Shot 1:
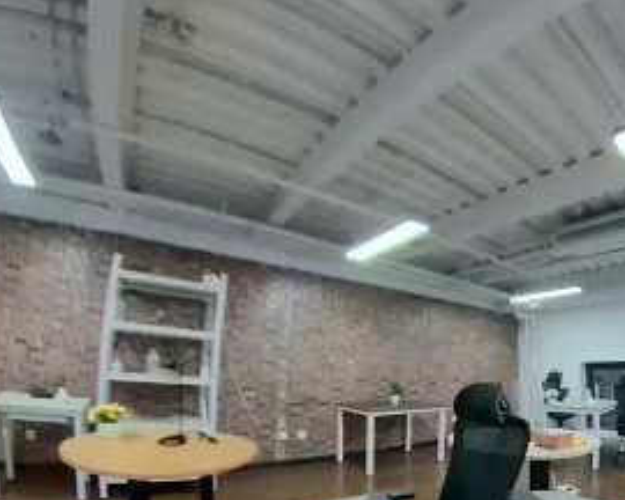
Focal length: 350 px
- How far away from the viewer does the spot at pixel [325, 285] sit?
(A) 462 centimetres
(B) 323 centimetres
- A
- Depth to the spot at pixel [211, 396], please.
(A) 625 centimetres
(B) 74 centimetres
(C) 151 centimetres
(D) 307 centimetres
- D
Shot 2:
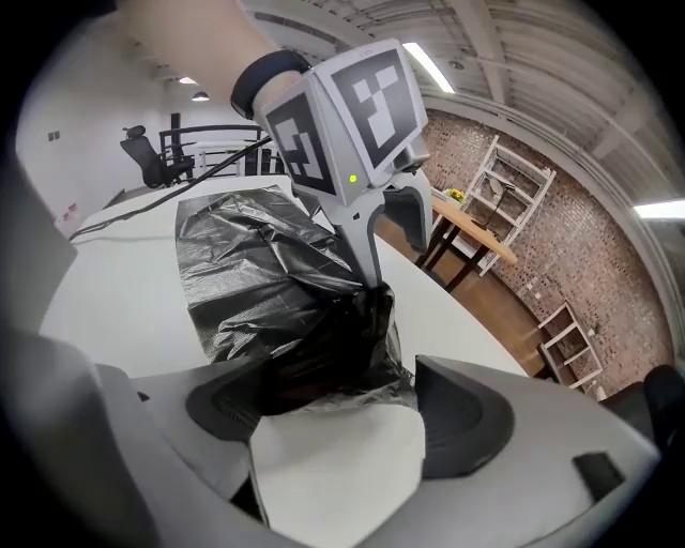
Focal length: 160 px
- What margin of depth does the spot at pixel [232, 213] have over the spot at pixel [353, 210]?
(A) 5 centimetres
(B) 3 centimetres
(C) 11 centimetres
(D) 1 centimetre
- C
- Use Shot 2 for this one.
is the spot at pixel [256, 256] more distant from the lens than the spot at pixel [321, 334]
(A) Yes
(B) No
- A
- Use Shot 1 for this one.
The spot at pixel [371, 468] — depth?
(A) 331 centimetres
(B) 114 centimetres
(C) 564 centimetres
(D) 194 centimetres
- A
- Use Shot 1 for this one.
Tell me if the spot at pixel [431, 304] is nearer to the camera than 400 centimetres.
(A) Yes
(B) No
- B
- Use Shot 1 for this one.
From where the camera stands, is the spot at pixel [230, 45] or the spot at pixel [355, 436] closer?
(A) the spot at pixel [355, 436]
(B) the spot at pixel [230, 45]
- B
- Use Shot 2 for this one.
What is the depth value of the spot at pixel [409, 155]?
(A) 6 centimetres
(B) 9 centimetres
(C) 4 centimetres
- B
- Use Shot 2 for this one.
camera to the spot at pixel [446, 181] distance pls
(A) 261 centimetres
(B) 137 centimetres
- A
